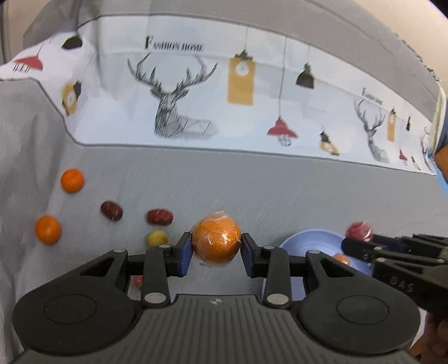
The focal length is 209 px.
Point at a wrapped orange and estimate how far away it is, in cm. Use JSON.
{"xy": [216, 243], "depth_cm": 13.3}
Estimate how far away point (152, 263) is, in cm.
8.4
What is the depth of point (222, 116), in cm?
43.2
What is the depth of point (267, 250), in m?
0.103
